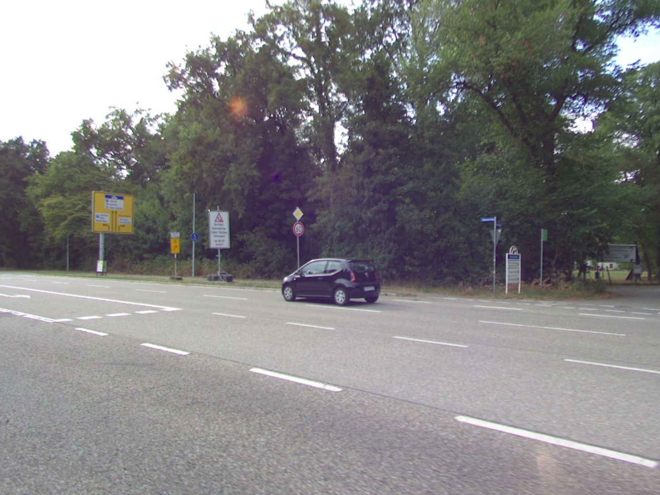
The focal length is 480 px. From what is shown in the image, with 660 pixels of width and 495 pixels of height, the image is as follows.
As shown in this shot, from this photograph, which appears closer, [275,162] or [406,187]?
[406,187]

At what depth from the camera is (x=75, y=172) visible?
2118 inches

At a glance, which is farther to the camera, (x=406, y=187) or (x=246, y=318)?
(x=406, y=187)

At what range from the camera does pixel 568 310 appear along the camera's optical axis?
1331 cm

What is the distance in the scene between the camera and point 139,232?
42969 millimetres

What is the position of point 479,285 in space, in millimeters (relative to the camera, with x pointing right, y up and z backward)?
(7327, -1818, -23332)

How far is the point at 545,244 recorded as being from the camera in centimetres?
2456

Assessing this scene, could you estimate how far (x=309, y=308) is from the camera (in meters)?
14.2

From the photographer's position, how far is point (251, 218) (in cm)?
3355

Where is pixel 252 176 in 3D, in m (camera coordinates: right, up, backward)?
(-4.77, 4.26, -29.81)

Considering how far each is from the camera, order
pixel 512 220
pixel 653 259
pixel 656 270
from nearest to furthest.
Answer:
pixel 512 220 < pixel 656 270 < pixel 653 259

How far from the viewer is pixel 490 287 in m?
22.6

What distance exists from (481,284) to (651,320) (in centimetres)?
1229

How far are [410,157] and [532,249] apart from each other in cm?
902

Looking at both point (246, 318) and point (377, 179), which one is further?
point (377, 179)

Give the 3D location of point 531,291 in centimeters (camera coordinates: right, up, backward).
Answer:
(890, -189, -2098)

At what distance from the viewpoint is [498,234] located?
20178 millimetres

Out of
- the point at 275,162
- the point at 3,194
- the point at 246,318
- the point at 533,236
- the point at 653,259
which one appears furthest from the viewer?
the point at 3,194

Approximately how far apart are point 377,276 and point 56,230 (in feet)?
160

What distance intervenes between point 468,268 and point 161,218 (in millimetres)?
29146

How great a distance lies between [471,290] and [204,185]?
20.6 m

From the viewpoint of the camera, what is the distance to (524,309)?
13522 millimetres

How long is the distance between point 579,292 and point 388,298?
1224 cm
